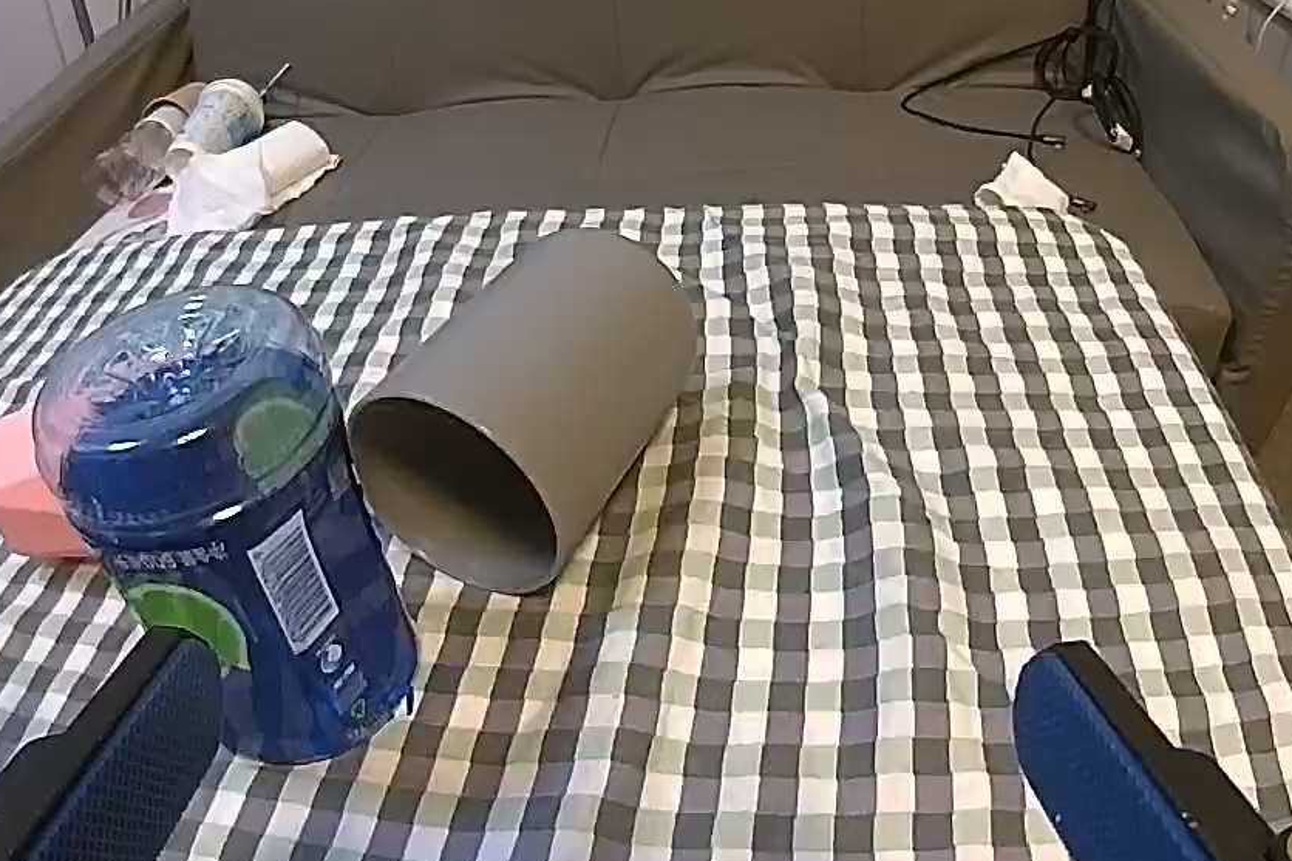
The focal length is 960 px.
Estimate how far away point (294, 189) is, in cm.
97.6
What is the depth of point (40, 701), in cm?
24.2
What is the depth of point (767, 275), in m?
0.378
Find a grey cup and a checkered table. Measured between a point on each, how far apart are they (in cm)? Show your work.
Grey cup: at (532, 402), depth ≈ 24.3 cm
Checkered table: at (856, 595), depth ≈ 25.5 cm
Gap across the image ≈ 10.4 cm
Depth gap = 25.5 - 24.3 = 1.2 cm
Distance = √(gap across the image² + depth gap²) = √(10.4² + 1.2²) = 10.5 cm
